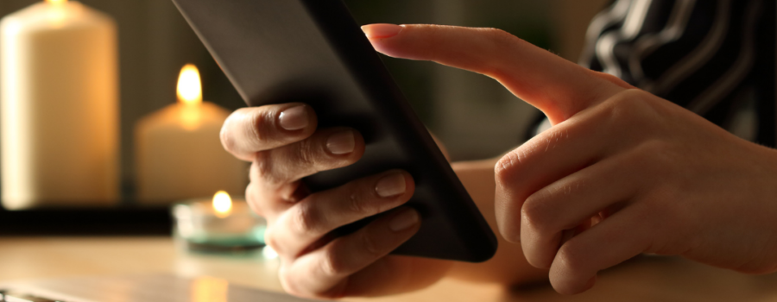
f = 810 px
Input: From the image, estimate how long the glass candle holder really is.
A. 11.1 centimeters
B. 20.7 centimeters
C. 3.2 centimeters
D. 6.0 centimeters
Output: D. 6.0 centimeters
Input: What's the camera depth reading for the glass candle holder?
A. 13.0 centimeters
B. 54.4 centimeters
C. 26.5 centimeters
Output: B. 54.4 centimeters
